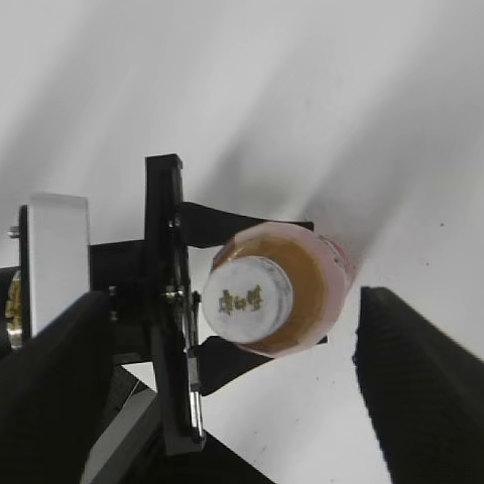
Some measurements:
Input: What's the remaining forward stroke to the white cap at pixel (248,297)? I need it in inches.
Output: Something like 1.6 inches.
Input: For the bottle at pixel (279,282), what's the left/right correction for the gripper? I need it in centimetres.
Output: Roughly 1.6 centimetres to the right for the bottle at pixel (279,282).
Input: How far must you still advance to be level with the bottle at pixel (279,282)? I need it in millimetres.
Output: Approximately 43 millimetres.
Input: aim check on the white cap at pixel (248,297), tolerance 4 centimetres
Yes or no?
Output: Yes
